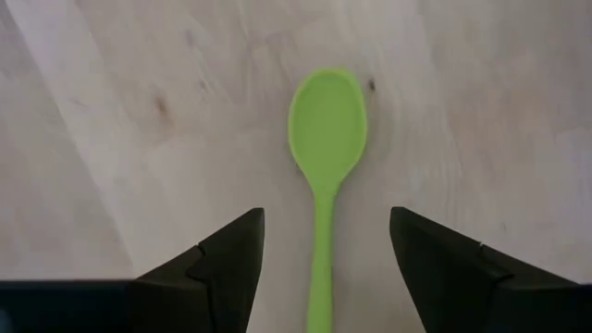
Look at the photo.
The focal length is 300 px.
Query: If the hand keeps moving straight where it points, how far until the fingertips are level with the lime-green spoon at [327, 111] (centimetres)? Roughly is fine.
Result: 7 cm
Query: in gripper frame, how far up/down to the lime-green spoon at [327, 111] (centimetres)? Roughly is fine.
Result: 3 cm up
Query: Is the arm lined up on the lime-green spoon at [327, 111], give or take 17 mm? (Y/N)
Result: N
